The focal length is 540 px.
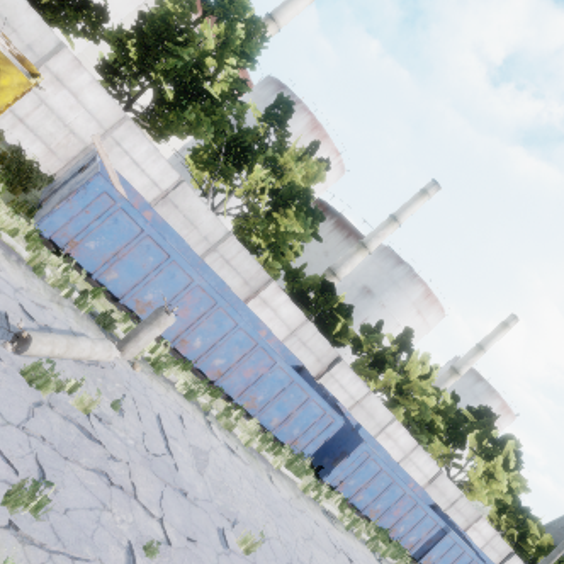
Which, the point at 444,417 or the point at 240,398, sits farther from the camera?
the point at 444,417

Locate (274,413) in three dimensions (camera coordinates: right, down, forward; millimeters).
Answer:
(-172, 4460, 18391)

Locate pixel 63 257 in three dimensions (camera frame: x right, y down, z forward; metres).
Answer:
(-5.47, -0.61, 14.54)

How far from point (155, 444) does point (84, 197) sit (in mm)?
6800

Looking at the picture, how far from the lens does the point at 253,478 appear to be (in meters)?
14.1

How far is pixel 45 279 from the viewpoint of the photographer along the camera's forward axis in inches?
496

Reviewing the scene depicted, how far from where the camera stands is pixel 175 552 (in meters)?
7.96

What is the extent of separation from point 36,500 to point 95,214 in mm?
9316

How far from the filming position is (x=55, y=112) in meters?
19.7

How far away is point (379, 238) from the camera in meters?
61.9

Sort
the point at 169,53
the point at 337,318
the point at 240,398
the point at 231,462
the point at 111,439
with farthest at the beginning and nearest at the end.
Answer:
the point at 337,318, the point at 169,53, the point at 240,398, the point at 231,462, the point at 111,439

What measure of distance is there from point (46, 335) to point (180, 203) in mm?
13206

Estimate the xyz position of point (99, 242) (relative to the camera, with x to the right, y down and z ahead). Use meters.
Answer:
(-4.66, -1.02, 14.73)

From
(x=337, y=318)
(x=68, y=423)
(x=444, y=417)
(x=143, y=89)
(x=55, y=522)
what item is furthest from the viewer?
(x=444, y=417)

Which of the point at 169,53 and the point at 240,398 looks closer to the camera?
the point at 240,398

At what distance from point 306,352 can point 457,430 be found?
66.0 feet

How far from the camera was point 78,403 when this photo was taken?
9152 millimetres

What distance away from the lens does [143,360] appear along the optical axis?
1379 cm

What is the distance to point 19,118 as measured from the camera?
19485 millimetres

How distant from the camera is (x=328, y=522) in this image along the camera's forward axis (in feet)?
55.8

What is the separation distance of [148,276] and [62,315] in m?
3.78

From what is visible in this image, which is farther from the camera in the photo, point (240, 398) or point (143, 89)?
point (143, 89)

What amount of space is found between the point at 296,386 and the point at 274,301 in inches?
281
